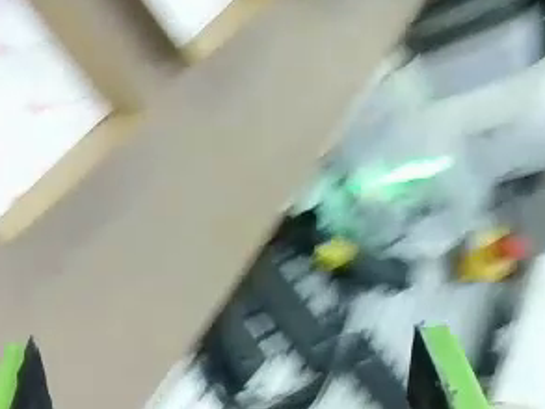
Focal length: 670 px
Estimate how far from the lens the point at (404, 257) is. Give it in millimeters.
Approximately 860 millimeters.
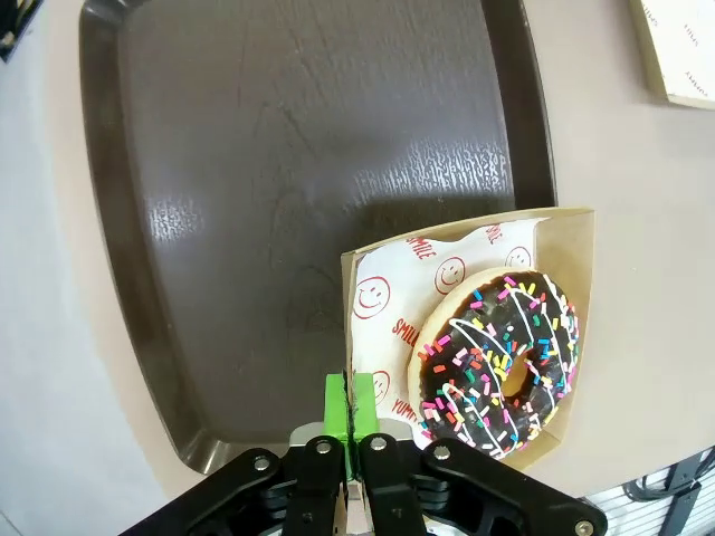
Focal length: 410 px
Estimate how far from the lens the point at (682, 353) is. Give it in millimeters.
Approximately 255 millimeters.
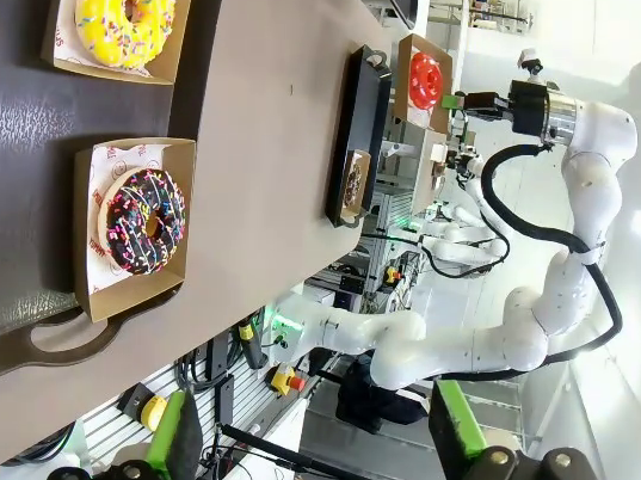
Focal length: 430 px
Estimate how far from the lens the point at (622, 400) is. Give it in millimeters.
Approximately 2170 millimeters.
